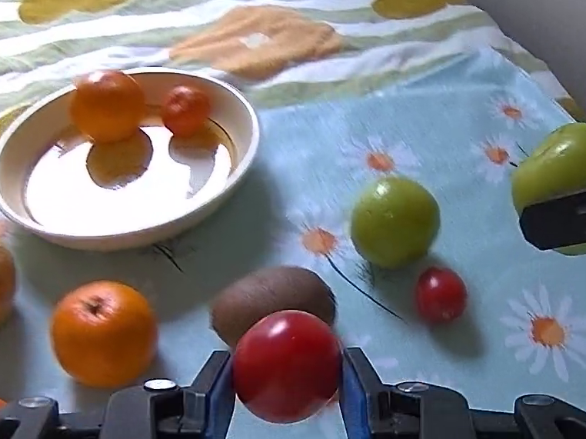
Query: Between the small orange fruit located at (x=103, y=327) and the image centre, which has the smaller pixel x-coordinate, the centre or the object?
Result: the object
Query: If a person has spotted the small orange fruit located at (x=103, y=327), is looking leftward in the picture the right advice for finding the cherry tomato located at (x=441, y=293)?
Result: no
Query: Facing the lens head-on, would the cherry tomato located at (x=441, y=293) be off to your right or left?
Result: left
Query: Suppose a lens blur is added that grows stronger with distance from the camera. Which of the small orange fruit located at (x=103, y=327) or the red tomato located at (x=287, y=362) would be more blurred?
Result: the small orange fruit
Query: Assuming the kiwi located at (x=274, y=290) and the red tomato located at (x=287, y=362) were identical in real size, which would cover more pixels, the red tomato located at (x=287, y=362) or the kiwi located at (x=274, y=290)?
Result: the red tomato
